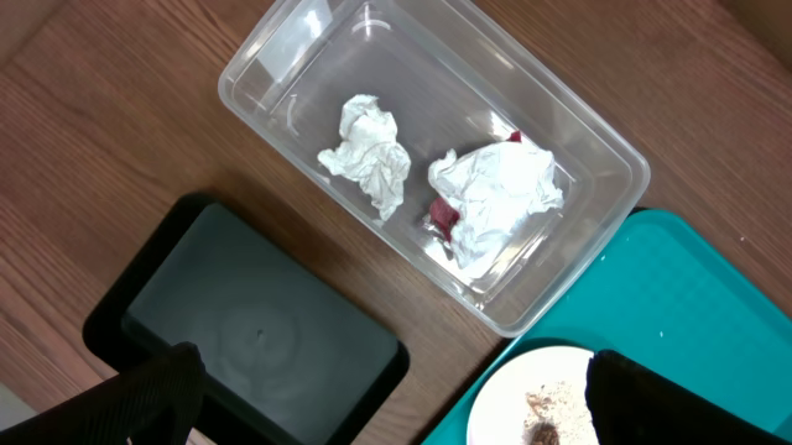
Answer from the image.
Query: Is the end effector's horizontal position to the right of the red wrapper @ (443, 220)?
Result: No.
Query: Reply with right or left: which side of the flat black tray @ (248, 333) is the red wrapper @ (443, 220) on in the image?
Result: Right.
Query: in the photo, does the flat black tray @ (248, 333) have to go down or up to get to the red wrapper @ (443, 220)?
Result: Up.
